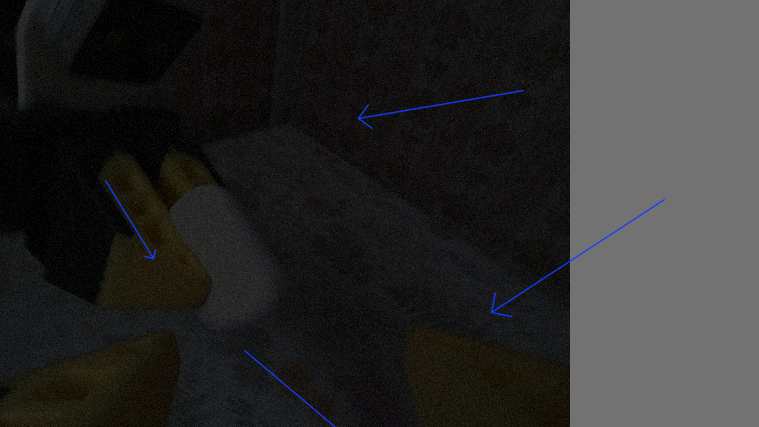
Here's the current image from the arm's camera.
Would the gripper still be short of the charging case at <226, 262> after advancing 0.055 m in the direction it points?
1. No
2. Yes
1.

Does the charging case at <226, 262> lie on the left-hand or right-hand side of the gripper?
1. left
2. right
1.

